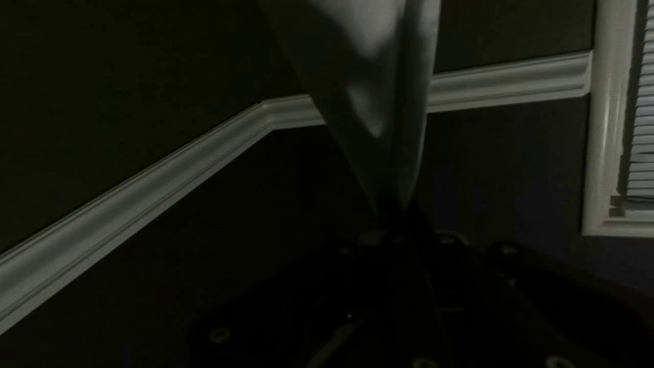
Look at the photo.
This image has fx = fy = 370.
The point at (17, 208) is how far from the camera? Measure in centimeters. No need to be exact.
It's roughly 56 centimeters from the lens.
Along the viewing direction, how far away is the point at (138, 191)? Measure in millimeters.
About 727 millimeters.
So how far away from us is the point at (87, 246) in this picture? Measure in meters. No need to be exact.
It's roughly 0.64 meters from the lens.
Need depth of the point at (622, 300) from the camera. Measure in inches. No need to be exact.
4 inches, roughly.
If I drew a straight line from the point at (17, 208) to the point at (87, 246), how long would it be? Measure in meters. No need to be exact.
I get 0.12 meters.
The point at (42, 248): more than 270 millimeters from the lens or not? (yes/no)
Yes
